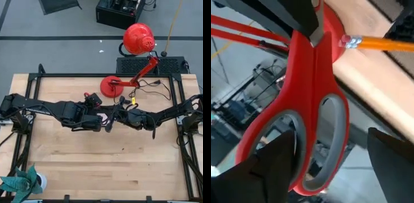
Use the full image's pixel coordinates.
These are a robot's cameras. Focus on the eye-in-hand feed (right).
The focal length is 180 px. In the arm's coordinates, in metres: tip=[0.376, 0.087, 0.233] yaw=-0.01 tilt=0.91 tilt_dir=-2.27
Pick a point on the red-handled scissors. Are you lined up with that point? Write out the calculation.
Red-handled scissors: pixel (311, 107)
Where the gripper would land if lowered straight down: (329, 135)
Gap right in the picture ~ -0.015 m
Gap up in the picture ~ 0.015 m
Picture right, in the arm's axes = (cos(yaw), sin(yaw)) = (cos(-0.01), sin(-0.01)) = (1.000, -0.010)
Picture up, in the arm's axes = (-sin(yaw), cos(yaw)) = (0.010, 1.000)
Move = gap right * picture right + gap up * picture up = -0.015 * (1.000, -0.010) + 0.015 * (0.010, 1.000) = (-0.015, 0.015) m
Target = tip + move = (0.376, 0.087) + (-0.015, 0.015) = (0.361, 0.102) m
Distance to move = sqrt((-0.015)**2 + 0.015**2) = 0.021 m
Lined up (within 0.02 m)? 0.021 >= 0.02, so no
